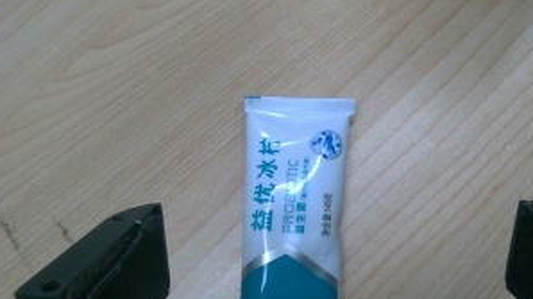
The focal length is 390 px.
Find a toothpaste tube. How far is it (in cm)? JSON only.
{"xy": [297, 128], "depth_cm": 15.6}
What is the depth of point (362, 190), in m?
0.160
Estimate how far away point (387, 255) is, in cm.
15.4
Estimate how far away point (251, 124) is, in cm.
15.9
